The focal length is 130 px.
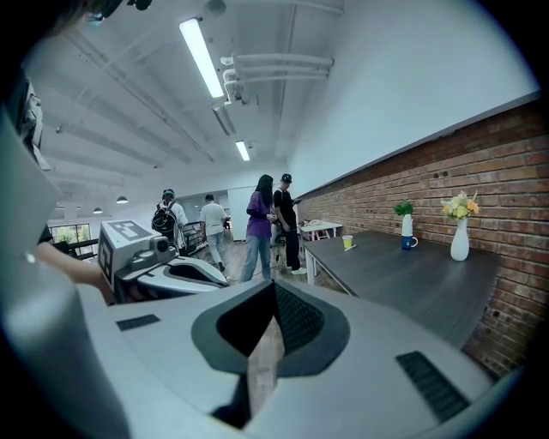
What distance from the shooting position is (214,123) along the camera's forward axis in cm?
270.0

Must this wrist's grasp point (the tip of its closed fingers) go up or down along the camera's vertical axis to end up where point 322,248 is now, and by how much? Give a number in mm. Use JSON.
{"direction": "down", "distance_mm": 207}

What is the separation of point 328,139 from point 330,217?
4.374 ft

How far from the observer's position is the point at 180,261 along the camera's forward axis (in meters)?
0.164

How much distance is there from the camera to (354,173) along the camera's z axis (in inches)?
56.38

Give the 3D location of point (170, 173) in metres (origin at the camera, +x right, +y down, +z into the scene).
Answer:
(-4.561, -1.855, 4.626)

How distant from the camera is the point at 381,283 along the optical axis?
1.327ft

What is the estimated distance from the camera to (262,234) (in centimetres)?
170.2

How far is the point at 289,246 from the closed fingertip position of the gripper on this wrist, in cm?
212.3

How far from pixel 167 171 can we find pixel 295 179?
544.9 cm

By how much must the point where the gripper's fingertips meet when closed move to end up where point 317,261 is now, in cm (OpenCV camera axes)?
(30.3, 25.5, 72.0)

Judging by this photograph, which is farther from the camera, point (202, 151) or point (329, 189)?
point (202, 151)

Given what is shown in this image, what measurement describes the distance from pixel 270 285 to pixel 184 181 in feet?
20.359

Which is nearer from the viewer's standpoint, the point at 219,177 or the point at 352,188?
the point at 352,188

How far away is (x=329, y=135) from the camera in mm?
1601

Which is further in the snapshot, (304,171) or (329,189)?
(304,171)

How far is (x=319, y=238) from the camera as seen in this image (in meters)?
1.939

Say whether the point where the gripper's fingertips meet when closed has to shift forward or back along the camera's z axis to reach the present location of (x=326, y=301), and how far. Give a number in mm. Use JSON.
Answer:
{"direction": "back", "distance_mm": 39}

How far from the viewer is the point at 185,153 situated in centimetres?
389.7

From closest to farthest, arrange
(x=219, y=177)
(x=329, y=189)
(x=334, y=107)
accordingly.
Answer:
(x=334, y=107)
(x=329, y=189)
(x=219, y=177)

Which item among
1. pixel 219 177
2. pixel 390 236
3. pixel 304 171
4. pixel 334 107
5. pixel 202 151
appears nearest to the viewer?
pixel 390 236

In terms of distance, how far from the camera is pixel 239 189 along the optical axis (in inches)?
192.33

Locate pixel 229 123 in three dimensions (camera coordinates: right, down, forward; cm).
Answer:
(-87.1, -180.9, 212.6)

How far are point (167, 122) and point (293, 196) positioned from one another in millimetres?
4240

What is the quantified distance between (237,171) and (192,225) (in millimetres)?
2604

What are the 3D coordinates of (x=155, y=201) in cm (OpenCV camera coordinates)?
(-511.1, -63.7, 440.2)

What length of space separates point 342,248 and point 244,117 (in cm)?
259.5
